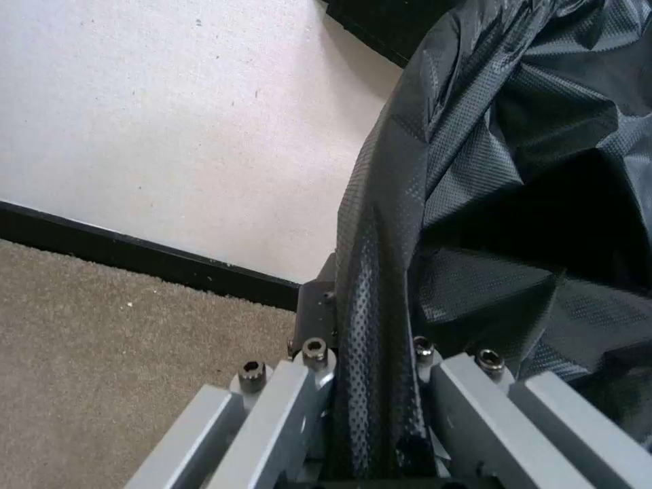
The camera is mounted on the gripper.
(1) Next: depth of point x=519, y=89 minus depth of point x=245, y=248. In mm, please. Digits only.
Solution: -404
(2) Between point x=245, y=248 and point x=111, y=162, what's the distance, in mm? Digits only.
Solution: 207
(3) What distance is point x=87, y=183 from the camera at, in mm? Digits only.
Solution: 451
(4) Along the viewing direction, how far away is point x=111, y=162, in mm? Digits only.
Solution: 439
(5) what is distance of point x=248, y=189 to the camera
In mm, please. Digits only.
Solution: 487
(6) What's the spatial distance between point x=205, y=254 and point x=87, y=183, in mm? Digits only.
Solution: 176
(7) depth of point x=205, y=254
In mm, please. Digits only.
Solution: 545
